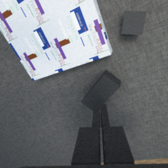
**Question:** After a 1 inch push forward along its pointing axis, is the end effector still shy of the block near (101, 90)? Answer yes or no.
**Answer:** yes

**Question:** Up or down, in the image from the gripper's camera, to point the fingers at the block near (101, 90)?
**Answer:** up

